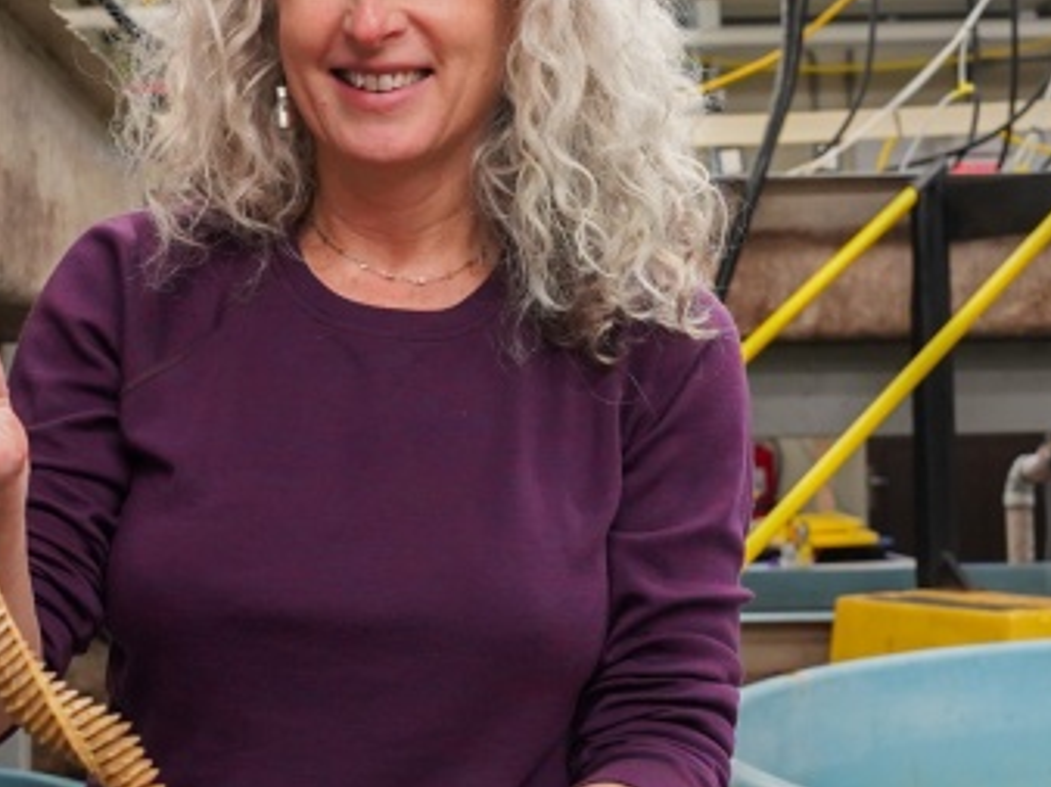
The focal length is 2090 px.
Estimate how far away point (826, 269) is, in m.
3.04
